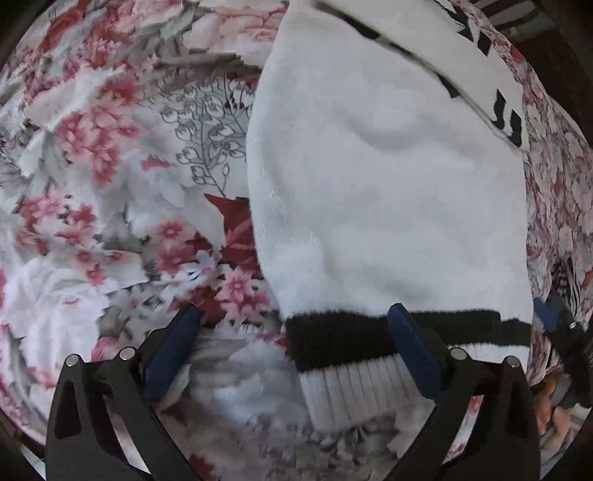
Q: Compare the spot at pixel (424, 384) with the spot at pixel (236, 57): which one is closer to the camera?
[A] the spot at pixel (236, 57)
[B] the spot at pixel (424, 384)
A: [B]
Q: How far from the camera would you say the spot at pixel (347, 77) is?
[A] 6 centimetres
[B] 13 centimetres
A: [B]
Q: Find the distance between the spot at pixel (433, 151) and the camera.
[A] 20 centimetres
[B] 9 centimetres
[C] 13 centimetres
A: [C]
